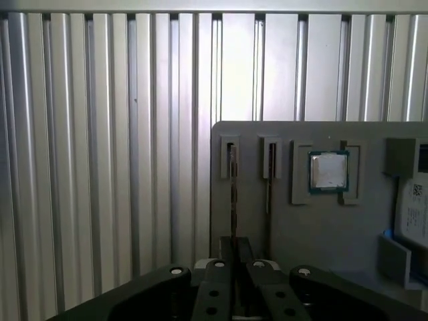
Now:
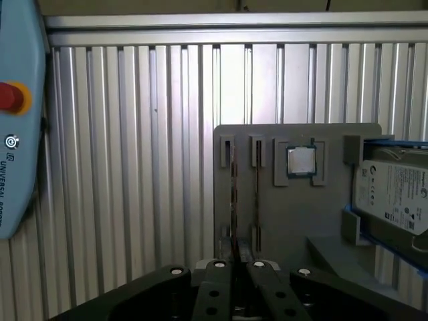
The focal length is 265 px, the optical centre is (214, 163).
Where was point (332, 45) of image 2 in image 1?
[373, 16]
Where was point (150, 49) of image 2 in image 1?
[129, 17]
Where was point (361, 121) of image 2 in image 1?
[408, 119]
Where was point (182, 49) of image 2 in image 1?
[171, 18]
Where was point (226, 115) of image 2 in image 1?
[228, 107]
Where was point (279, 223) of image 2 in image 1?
[296, 252]
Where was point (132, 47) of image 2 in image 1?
[105, 15]
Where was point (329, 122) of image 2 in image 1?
[365, 119]
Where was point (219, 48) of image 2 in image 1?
[220, 18]
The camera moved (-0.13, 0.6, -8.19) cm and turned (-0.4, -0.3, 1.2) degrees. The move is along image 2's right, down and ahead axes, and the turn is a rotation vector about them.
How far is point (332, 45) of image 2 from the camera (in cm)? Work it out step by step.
Same point in image 1: (373, 16)
Lens distortion: small
With the camera's turn undone = (373, 16) rotated by (0.4, 0.3, -1.2) degrees = (372, 10)
Parallax in x = 372 - 332 = 40 px
Pixels from centre = 372 - 214 = 158 px
Depth = (focal length * move right - pixels from centre * move ahead) / parallax = (265 * (-0.13) - 158 * (-8.19)) / 40 = (-34.45 - (-1294.02)) / 40 = 1259.57 / 40 = 31.5 cm
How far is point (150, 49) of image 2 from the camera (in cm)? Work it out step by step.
Same point in image 1: (129, 17)
Lens distortion: small
With the camera's turn undone = (129, 17) rotated by (0.4, 0.3, -1.2) degrees = (127, 17)
Parallax in y = 17 - 49 = -32 px
Pixels from centre = 17 - 163 = -146 px
Depth = (focal length * move down - pixels from centre * move ahead) / parallax = (265 * 0.6 - (-146) * (-8.19)) / (-32) = (159 - 1195.74) / (-32) = -1036.74 / (-32) = 32.4 cm
